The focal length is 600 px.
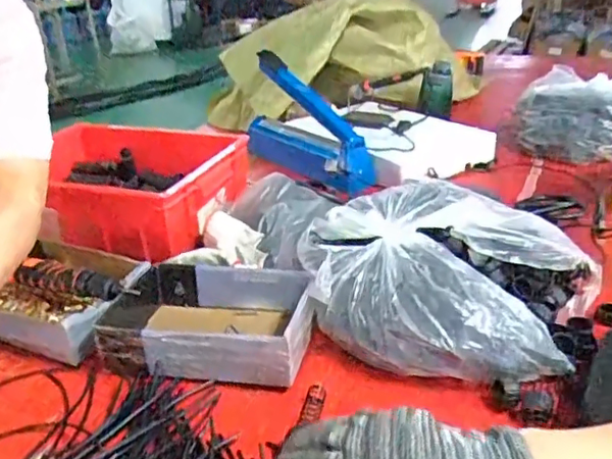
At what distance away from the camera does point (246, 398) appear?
691 millimetres

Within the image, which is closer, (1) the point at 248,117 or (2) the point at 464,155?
(2) the point at 464,155

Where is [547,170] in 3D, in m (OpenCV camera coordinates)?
(0.480, -0.117, 1.197)

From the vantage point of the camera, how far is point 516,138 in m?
1.30

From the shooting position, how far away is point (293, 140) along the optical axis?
1.34 meters

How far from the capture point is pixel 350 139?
120.3 centimetres

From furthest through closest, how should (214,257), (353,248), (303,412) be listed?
(214,257)
(353,248)
(303,412)

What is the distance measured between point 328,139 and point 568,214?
1.638 ft

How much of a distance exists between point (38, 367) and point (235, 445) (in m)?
0.31

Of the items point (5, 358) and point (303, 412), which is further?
point (5, 358)

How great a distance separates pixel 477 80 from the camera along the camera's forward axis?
1.77 m

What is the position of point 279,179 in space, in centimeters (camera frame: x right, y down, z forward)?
(-4.8, -9.3, 109.9)

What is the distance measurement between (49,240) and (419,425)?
2.671 feet

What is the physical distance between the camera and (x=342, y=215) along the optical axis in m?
0.84

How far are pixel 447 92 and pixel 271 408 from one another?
1069 millimetres

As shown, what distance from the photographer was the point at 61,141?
123.6 centimetres

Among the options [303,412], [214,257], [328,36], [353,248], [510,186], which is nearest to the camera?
[303,412]

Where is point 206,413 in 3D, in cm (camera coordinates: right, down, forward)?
(-10.9, 20.2, 65.7)

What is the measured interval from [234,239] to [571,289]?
488mm

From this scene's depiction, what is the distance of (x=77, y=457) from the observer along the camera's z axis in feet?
1.93

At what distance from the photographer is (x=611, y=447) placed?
0.31m

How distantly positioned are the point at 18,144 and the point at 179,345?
1.040ft

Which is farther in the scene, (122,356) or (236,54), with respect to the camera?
(236,54)
